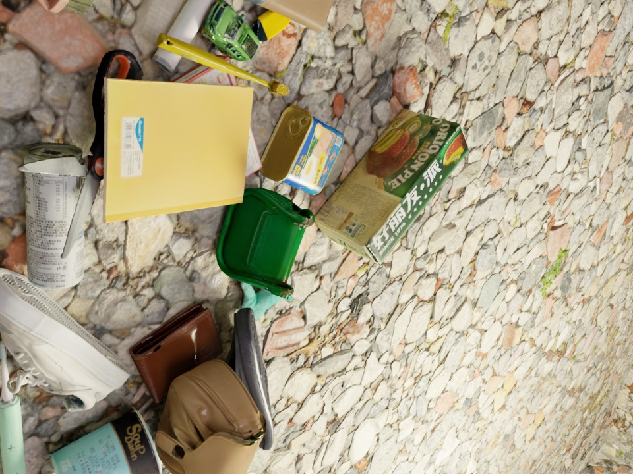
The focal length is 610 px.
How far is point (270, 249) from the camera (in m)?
0.766
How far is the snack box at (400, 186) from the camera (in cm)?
92.6
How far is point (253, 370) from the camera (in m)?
0.864
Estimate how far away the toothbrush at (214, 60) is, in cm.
68.8
